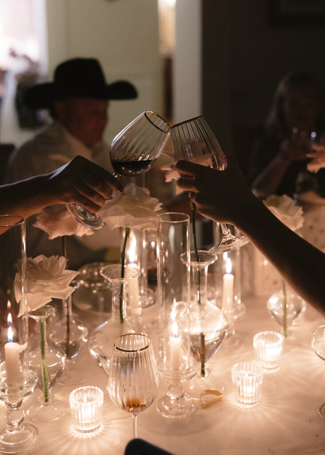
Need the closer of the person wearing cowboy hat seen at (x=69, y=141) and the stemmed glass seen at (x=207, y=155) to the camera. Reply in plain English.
the stemmed glass
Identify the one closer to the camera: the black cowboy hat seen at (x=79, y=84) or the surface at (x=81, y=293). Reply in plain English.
the surface at (x=81, y=293)
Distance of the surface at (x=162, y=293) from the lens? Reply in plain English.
Close to 134 cm.
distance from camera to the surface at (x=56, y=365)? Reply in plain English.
Somewhere near 132 cm.
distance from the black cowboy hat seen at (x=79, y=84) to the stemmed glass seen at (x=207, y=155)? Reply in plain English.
I'd say 117 cm.
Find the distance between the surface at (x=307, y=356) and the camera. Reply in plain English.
Roughly 151 cm from the viewpoint.
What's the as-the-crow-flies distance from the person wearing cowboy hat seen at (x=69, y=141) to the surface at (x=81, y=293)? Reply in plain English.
I get 94 cm.
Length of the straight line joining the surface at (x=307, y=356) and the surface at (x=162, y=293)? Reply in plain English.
It comes to 37 cm.
